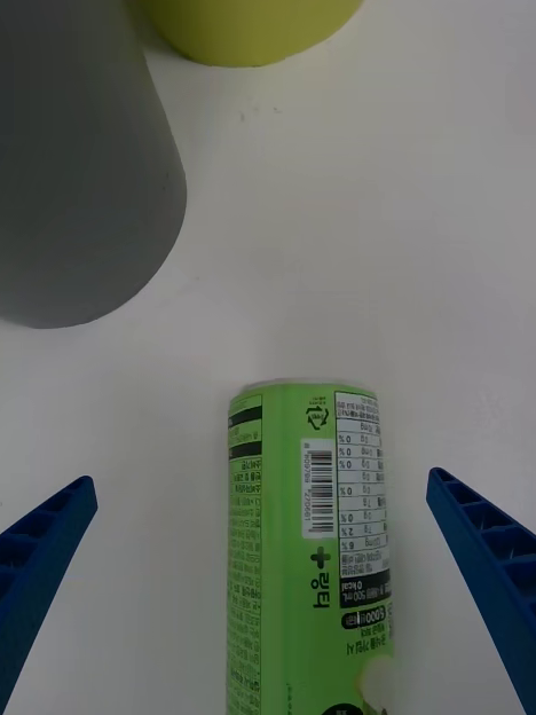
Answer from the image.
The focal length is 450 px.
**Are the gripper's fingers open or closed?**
The gripper's fingers are open.

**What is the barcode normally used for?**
Scanning to identify the product

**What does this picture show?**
A green bottle with a printed label is on a white surface between two blue gripper fingers, with a grey rounded object and a yellow-green one partly in view at the top.

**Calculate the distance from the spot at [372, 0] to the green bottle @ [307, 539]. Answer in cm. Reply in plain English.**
From the spot at [372, 0] to the green bottle @ [307, 539] it is 32.4 cm.

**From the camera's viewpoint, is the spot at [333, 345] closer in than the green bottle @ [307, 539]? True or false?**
False.

